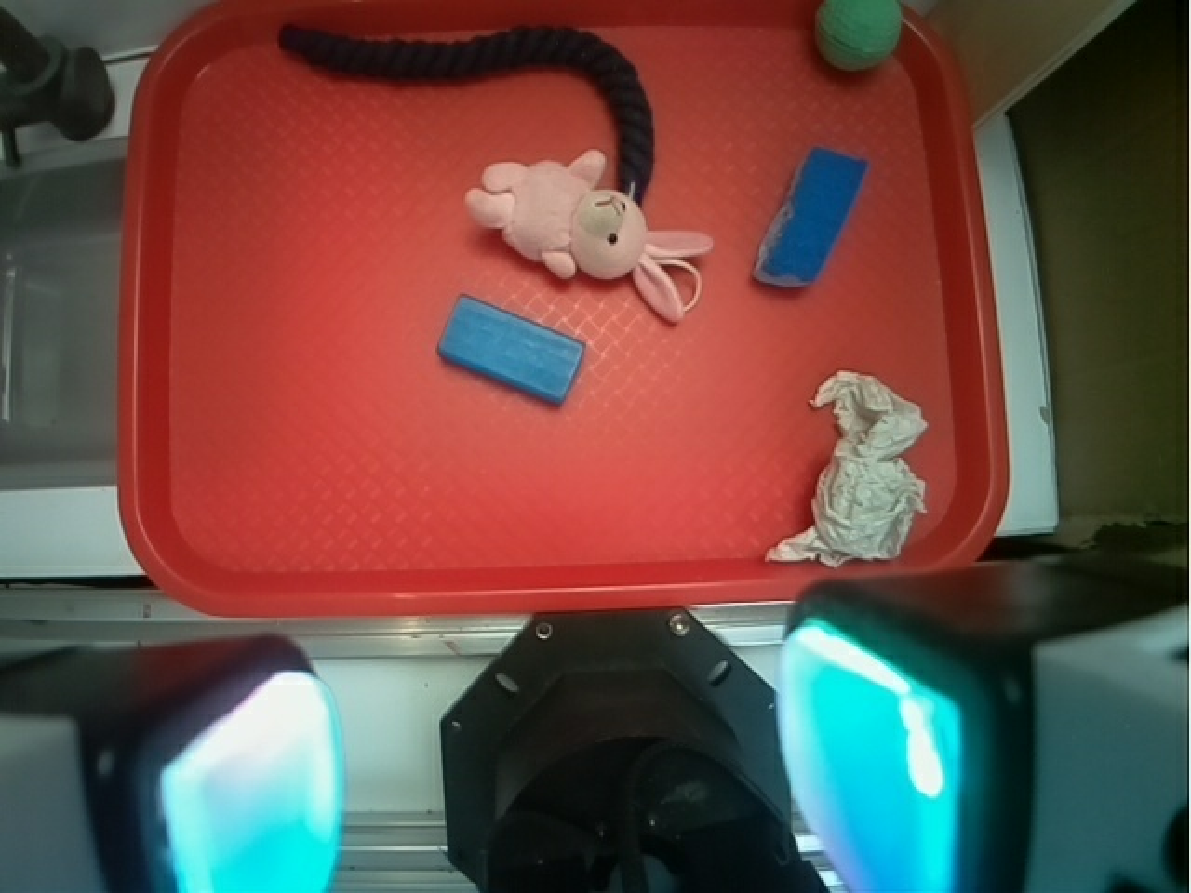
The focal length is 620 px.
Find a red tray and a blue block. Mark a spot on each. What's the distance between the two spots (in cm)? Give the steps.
Red tray: pixel (280, 503), depth: about 29.1 cm
Blue block: pixel (510, 348), depth: about 28.5 cm
Difference across the image: about 13.3 cm
Depth difference = 29.1 - 28.5 = 0.6 cm
Total distance = sqrt(difference across the image^2 + depth difference^2) = sqrt(13.3^2 + 0.6^2) = 13.3 cm
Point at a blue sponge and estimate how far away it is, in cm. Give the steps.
Pixel: (812, 218)
Edge pixels: (777, 288), (842, 154)
Size in pixels = sqrt((842 - 777)^2 + (288 - 154)^2) = 149 px
True size: about 7.4 cm
Distance = focal length * true size / size in pixels = 620 * 7.4 / 149 = 30.8 cm
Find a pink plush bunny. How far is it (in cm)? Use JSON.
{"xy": [577, 224], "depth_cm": 27.2}
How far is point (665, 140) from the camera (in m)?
0.302
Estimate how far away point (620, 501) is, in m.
0.291
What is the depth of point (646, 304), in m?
0.296
